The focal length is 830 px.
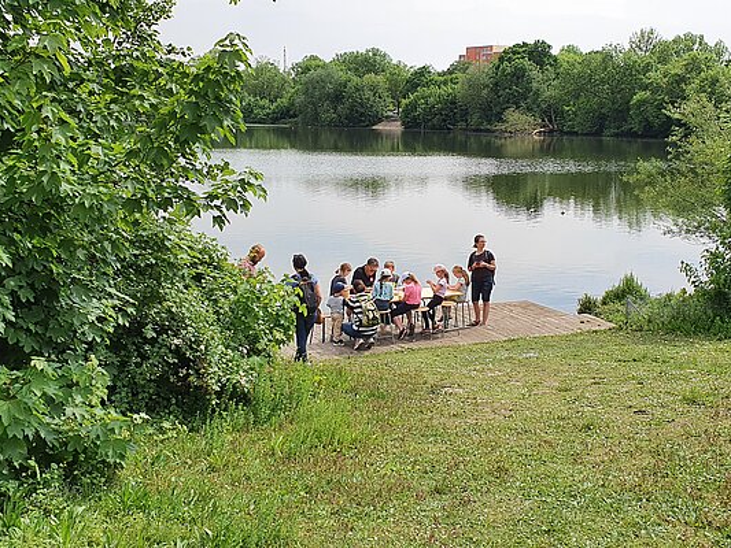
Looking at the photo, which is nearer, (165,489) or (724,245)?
(165,489)

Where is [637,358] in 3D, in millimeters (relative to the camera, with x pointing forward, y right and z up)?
(10758, 3525, -1095)

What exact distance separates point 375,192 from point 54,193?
123 feet

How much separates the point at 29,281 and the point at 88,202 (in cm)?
65

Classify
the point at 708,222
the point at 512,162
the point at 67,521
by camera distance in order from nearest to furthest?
1. the point at 67,521
2. the point at 708,222
3. the point at 512,162

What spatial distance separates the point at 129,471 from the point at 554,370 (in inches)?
246

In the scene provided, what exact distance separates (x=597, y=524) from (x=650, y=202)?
2402 cm

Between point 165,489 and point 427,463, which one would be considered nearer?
point 165,489

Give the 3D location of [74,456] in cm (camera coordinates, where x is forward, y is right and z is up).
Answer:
(489, -169, -107)

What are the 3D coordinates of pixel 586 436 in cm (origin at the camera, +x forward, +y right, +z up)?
(679, 181, -133)

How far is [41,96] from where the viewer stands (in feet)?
15.6

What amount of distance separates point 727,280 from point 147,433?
995cm

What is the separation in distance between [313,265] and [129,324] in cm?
1759

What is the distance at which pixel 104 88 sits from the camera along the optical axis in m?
6.69

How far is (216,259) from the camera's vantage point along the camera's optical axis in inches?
326

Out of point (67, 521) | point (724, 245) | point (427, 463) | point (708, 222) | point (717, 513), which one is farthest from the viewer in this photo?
point (708, 222)

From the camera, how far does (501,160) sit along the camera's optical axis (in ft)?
193

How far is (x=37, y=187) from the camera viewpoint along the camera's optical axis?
438 centimetres

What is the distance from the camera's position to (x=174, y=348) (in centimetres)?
690

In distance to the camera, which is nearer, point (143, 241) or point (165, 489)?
point (165, 489)

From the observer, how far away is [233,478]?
18.5 ft

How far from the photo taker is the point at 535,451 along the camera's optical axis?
21.1ft

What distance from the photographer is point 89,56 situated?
676cm
